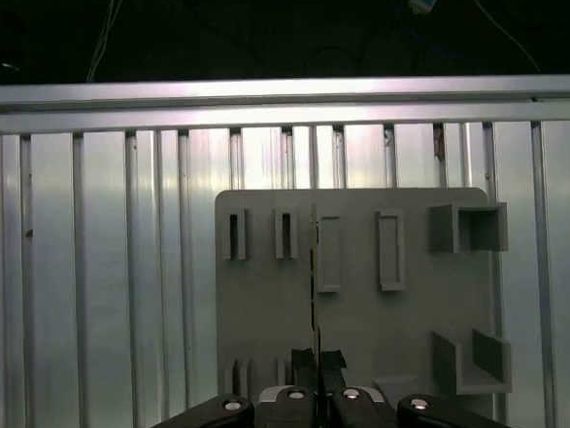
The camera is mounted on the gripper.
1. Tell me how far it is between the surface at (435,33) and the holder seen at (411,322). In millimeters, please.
~1124 millimeters
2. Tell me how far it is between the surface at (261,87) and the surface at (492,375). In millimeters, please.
~267 millimeters
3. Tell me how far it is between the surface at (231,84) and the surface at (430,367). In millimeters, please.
~264 millimeters
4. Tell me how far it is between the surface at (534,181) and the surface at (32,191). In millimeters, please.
~393 millimeters
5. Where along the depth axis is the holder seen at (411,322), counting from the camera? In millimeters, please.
~286 millimeters
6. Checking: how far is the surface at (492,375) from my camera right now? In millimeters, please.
~257 millimeters
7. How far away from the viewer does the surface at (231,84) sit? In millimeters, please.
~299 millimeters
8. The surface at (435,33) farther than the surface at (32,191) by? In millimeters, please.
~853 millimeters
